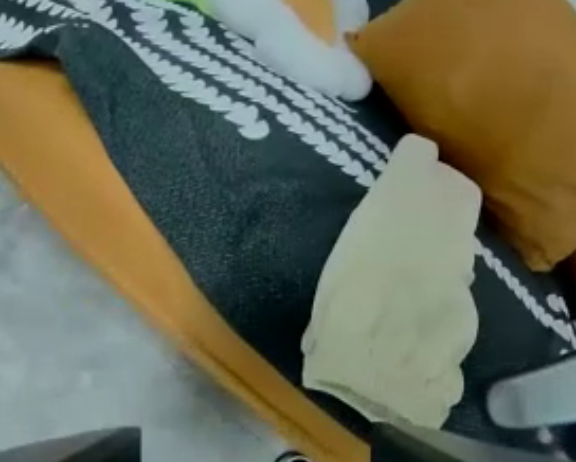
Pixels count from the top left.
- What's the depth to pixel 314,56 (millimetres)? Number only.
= 482
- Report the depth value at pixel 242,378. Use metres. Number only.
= 0.238
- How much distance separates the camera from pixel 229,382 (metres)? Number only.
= 0.250
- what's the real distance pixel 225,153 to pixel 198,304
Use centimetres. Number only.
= 12.9
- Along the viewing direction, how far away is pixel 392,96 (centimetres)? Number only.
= 54.5
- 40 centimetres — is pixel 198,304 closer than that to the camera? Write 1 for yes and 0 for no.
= 1
